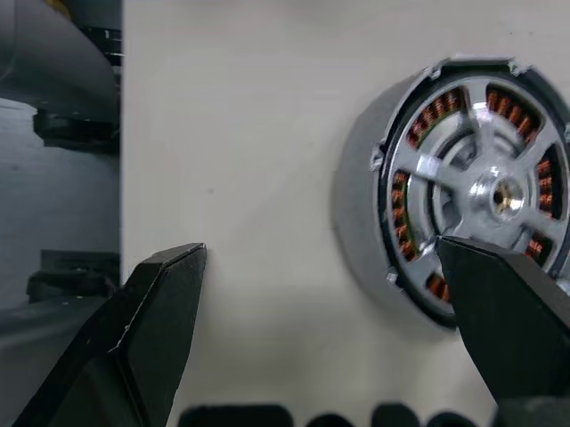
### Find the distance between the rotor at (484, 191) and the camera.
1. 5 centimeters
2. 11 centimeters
2.

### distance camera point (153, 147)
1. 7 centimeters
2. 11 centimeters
2.

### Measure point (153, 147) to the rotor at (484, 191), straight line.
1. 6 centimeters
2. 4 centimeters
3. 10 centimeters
3.

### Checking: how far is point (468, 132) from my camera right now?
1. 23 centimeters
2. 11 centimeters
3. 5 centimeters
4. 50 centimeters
2.

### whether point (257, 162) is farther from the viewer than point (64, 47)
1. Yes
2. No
2.

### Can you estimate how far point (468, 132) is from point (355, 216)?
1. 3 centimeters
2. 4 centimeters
2.

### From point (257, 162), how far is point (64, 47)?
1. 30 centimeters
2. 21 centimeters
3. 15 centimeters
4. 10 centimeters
1.

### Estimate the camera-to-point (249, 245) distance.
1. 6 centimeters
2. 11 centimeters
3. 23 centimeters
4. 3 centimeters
2.

